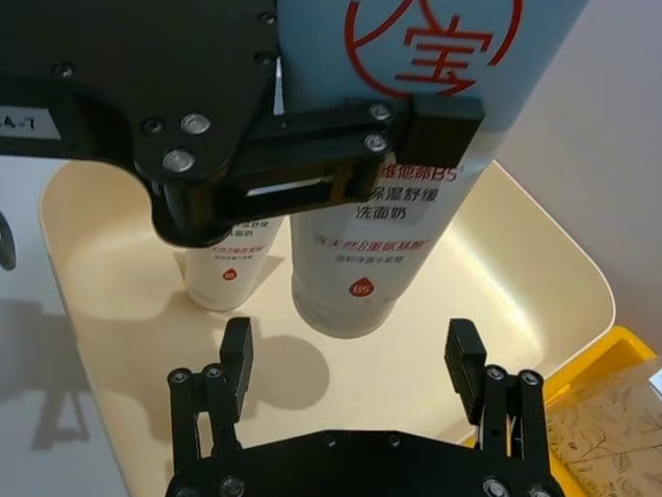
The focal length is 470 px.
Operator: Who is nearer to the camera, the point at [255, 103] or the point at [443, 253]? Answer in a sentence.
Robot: Out of the point at [255, 103] and the point at [443, 253], closest to the camera is the point at [255, 103].
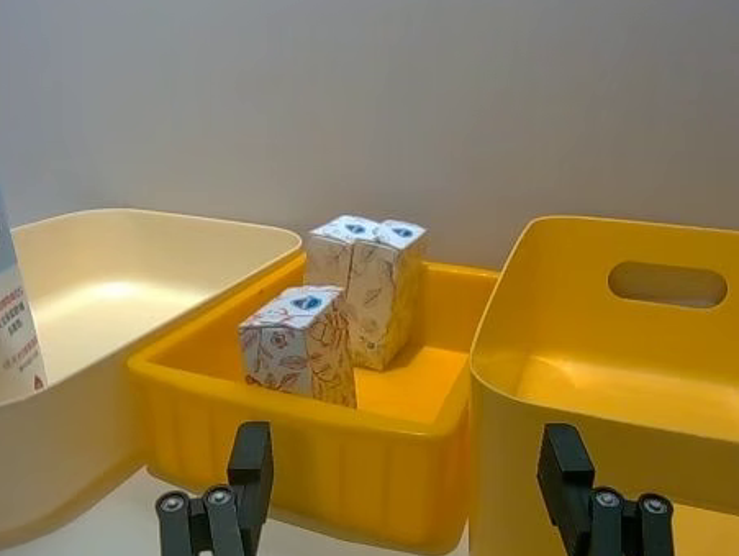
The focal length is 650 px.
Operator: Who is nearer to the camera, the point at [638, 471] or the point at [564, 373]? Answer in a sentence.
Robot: Out of the point at [638, 471] and the point at [564, 373], closest to the camera is the point at [638, 471].
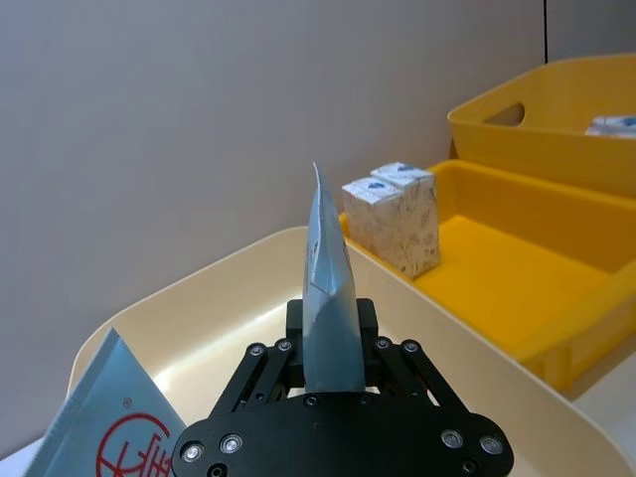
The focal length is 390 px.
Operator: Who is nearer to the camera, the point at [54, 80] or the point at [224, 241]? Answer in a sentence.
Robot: Out of the point at [54, 80] and the point at [224, 241], closest to the camera is the point at [54, 80].
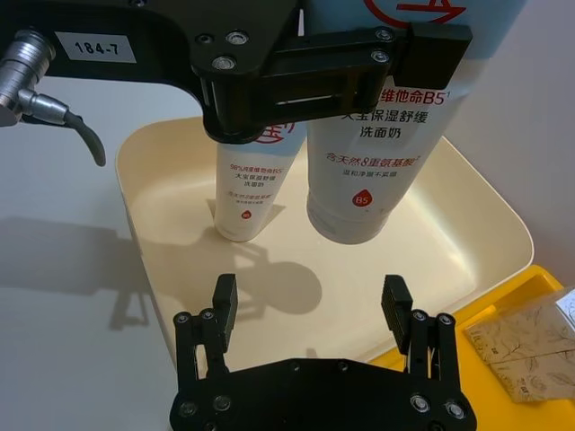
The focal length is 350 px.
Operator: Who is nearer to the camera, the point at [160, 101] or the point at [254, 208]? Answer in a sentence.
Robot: Out of the point at [160, 101] and the point at [254, 208], closest to the camera is the point at [254, 208].
